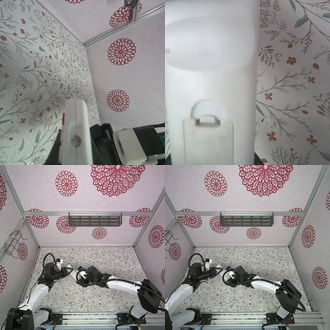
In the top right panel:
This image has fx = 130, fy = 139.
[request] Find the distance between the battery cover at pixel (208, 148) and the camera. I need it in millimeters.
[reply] 59
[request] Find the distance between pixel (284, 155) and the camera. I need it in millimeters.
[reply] 207
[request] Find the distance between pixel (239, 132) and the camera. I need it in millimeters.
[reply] 63
